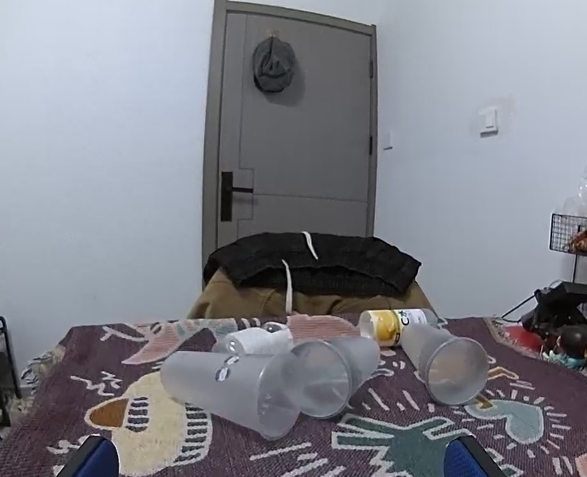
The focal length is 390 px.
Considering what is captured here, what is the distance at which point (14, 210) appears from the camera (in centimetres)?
153.3

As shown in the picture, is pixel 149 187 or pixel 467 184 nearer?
pixel 467 184

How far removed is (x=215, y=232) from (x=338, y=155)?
2.447 ft

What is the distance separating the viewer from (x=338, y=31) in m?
1.965

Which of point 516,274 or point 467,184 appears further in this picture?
point 467,184

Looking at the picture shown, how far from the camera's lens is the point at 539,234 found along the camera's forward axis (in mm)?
1057

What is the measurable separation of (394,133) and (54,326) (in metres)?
1.941

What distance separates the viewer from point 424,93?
1652mm

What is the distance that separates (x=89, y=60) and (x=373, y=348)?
1.869 metres

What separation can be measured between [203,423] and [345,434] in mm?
151

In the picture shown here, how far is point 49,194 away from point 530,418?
1.933m

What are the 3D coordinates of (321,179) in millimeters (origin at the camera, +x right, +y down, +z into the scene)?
(145, -307, 2001)

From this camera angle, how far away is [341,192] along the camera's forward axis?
6.698ft

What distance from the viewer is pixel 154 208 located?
1759mm

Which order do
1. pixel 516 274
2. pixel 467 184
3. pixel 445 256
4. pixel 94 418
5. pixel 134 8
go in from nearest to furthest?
pixel 94 418 → pixel 516 274 → pixel 467 184 → pixel 445 256 → pixel 134 8

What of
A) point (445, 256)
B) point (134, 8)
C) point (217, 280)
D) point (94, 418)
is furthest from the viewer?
point (134, 8)

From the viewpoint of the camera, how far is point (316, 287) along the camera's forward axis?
2.938 ft

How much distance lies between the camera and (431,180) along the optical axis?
1.616 m

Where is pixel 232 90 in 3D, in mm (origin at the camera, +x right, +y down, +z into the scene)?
(-285, -742, 1823)

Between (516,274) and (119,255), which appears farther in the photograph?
(119,255)

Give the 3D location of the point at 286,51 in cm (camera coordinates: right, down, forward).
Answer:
(-2.5, -95.5, 181.6)

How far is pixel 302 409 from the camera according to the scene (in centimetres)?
39.4

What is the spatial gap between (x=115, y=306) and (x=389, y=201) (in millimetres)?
1449
